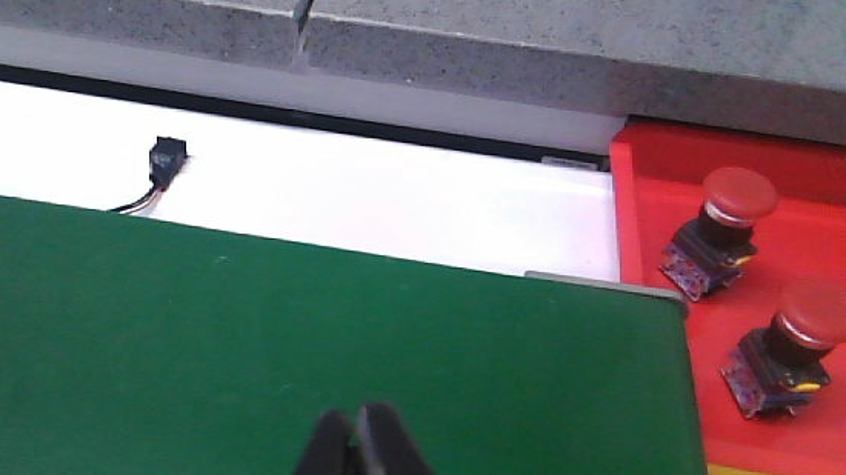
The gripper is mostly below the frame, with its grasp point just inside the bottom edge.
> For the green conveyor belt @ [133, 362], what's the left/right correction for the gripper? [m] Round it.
left: 0.10 meters
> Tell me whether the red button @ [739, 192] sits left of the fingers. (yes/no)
no
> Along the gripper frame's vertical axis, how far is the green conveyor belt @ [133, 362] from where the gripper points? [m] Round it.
down: 0.09 meters
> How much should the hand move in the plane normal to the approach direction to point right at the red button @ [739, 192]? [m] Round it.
right: 0.20 meters / down: 0.04 meters
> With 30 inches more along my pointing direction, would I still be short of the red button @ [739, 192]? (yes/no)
no
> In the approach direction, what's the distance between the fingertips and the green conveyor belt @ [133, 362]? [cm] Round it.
~19 centimeters
